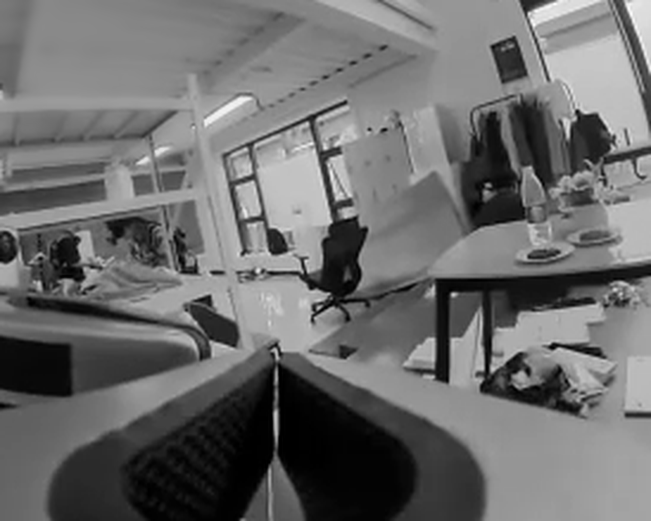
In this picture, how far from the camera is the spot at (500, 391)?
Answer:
1.45m.
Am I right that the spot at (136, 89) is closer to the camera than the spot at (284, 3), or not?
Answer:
No.
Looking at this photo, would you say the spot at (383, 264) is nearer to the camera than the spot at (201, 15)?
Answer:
No.
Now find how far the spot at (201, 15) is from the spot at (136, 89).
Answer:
1.50m.
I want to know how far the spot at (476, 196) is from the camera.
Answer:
3.67m.
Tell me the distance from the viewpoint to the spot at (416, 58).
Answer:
3.93m.
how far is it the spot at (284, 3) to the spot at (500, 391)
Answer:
2.61m.
